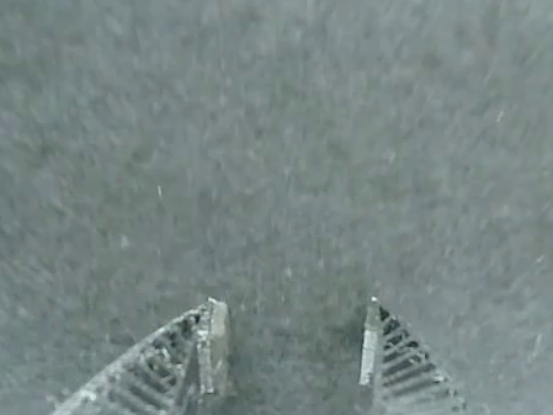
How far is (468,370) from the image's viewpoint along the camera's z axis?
6.43 inches

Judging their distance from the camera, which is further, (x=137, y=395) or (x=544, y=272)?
(x=544, y=272)

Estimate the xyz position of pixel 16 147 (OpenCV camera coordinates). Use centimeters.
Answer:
(-7.8, -1.8, 16.7)

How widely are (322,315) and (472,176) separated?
0.059m

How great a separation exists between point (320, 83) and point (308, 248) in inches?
1.90

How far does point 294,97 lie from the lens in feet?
0.543

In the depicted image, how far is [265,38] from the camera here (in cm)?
16.6

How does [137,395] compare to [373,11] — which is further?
[373,11]

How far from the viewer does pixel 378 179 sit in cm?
16.5

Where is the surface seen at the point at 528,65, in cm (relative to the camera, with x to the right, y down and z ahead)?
(7.1, -4.0, 16.4)

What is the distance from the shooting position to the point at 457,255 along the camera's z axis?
164 millimetres

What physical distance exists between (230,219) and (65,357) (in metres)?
0.065

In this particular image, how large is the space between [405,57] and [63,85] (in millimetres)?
101

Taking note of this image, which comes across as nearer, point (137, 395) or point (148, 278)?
point (137, 395)

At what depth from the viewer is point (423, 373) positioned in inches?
4.23

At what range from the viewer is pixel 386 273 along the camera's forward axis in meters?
0.165

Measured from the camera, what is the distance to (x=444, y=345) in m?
0.164

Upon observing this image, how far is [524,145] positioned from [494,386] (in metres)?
0.069

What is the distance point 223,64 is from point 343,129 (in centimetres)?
4.0

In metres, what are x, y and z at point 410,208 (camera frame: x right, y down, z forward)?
(0.039, 0.000, 0.165)

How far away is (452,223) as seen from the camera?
16.5cm
